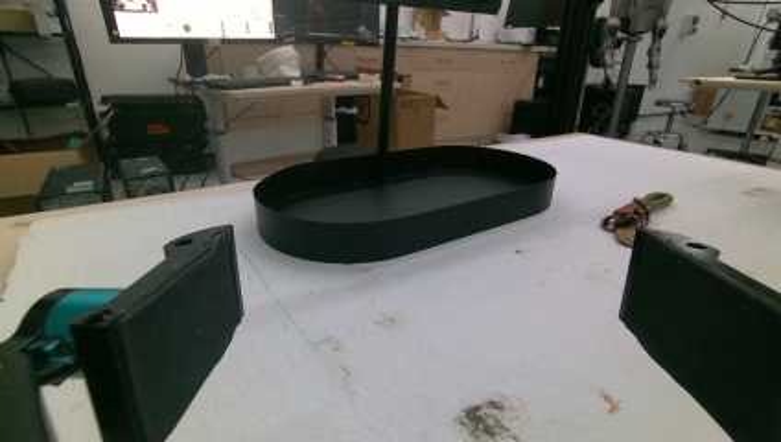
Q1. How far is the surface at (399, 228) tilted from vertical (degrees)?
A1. about 2°

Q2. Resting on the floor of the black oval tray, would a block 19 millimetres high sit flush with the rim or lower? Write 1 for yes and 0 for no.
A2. 1

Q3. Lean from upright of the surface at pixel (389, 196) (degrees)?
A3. about 88°

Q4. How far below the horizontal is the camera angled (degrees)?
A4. about 22°

